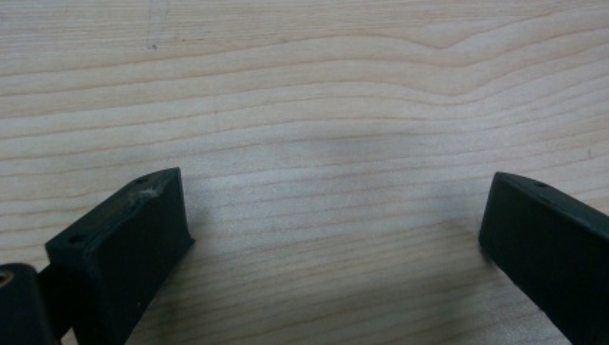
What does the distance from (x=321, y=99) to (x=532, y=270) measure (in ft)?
0.286

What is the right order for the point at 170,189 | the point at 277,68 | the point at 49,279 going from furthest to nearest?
the point at 277,68, the point at 170,189, the point at 49,279

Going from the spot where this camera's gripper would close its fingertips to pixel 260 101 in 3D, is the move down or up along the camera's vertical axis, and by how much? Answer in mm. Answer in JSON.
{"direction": "up", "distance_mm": 36}

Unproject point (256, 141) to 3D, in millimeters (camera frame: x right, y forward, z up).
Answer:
(-18, 116, 12)

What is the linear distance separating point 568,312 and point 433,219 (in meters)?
0.047

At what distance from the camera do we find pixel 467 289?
0.095 meters

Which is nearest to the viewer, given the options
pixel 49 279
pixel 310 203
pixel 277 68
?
pixel 49 279

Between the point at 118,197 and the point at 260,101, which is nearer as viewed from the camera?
the point at 118,197

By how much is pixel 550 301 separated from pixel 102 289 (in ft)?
0.294

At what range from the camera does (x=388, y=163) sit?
0.373ft

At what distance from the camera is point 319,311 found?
93 millimetres

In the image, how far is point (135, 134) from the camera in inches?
4.55

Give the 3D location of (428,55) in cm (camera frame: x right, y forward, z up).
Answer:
(5.4, 13.5, 5.1)

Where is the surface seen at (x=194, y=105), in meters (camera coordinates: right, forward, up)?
(-0.043, 0.121, 0.026)

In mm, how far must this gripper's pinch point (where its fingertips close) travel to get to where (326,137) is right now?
21

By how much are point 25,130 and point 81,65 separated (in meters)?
0.033

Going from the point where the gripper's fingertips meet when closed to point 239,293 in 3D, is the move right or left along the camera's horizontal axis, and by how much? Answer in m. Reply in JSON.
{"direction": "left", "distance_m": 0.030}

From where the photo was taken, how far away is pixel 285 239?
102 mm

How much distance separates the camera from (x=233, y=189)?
0.109 metres

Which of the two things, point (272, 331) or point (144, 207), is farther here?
point (272, 331)

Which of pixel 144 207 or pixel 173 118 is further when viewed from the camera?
pixel 173 118

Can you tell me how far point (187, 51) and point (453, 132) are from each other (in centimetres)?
11.4

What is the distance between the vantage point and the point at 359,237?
0.102 meters

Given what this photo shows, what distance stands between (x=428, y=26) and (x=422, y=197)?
0.084 meters

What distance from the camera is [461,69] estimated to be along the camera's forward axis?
132 mm

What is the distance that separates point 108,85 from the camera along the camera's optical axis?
0.124 metres

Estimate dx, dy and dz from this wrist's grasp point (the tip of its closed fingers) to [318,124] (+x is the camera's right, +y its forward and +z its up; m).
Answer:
(-0.004, 0.006, 0.026)
